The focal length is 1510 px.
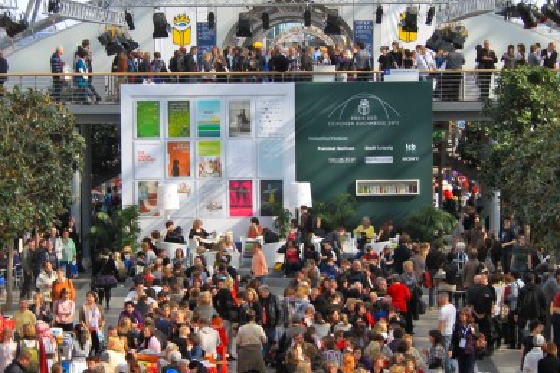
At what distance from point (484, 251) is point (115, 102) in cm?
1039

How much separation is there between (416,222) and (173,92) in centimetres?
624

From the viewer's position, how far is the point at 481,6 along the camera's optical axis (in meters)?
37.3

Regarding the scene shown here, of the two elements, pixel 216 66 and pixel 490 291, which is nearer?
pixel 490 291

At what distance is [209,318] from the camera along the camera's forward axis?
2071 cm

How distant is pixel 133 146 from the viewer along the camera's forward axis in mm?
34049

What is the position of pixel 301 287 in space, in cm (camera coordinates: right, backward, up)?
(32, -2242, -150)

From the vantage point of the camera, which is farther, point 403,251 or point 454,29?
point 454,29

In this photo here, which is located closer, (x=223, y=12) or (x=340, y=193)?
(x=340, y=193)

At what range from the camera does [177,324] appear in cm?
2013

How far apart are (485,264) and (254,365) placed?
1016 cm

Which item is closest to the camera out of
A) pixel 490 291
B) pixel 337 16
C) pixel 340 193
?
pixel 490 291

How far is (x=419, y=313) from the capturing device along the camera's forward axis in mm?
26100

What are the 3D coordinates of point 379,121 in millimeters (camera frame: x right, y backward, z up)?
(2277, -34801, 1487)

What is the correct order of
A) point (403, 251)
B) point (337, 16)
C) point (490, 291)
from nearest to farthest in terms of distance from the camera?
point (490, 291) < point (403, 251) < point (337, 16)

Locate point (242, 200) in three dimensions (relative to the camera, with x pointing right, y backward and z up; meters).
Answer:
(-0.84, -33.97, -0.32)

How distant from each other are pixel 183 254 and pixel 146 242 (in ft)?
3.74

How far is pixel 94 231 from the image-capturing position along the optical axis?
32505 mm

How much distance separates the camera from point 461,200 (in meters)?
44.3

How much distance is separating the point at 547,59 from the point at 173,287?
14.1 m

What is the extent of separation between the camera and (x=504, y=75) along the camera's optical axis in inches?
1276

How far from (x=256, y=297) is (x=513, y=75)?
1218cm

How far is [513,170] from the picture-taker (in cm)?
2879
